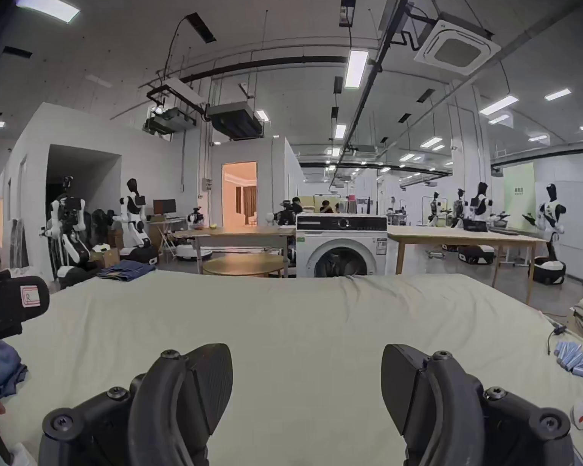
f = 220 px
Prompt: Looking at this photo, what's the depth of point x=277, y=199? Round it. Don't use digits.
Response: Six hundred forty centimetres

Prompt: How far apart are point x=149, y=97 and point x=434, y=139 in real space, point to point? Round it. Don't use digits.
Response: Eight hundred forty-one centimetres

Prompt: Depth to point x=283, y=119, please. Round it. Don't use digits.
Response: Eight hundred thirty-three centimetres

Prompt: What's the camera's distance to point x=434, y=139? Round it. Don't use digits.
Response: Five hundred ninety-four centimetres

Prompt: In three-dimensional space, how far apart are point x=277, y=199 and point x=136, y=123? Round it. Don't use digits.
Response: Four hundred eighty-three centimetres

